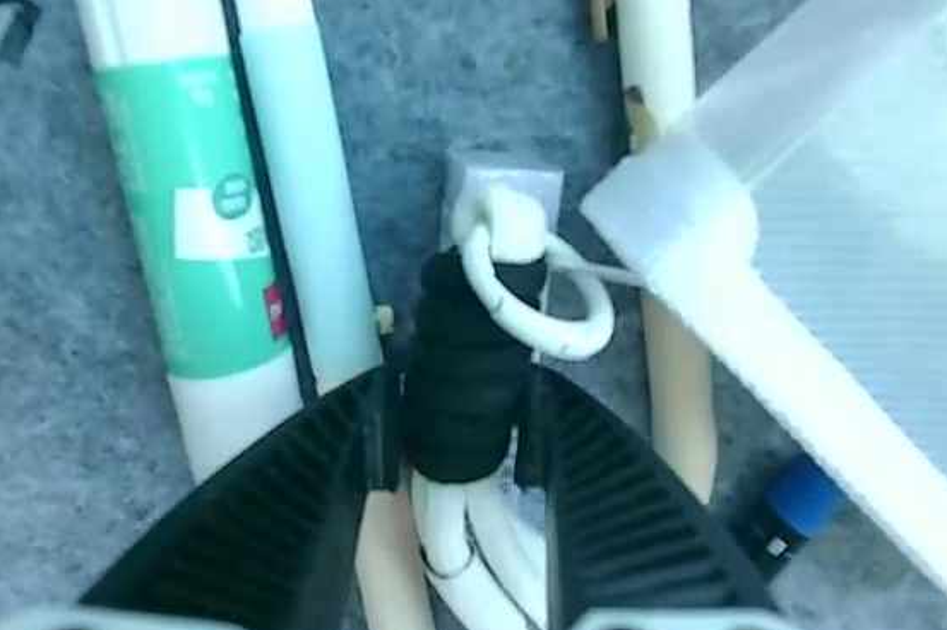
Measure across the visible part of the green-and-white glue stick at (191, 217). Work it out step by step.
Actual size ≈ 1.8 cm
Edge pixels: (133, 232), (260, 201)
Size in pixels = √((260 - 133)² + (232 - 201)²) = 131 px
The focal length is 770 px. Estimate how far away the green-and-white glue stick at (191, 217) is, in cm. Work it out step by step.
Depth = focal length × actual size / size in pixels = 770 × 1.8 / 131 = 10.6 cm
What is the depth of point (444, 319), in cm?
10.7
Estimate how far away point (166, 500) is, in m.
0.144
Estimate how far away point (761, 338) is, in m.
0.094
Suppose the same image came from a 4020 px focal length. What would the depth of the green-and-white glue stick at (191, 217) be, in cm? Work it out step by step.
Depth = focal length × actual size / size in pixels = 4020 × 1.8 / 131 = 55.2 cm
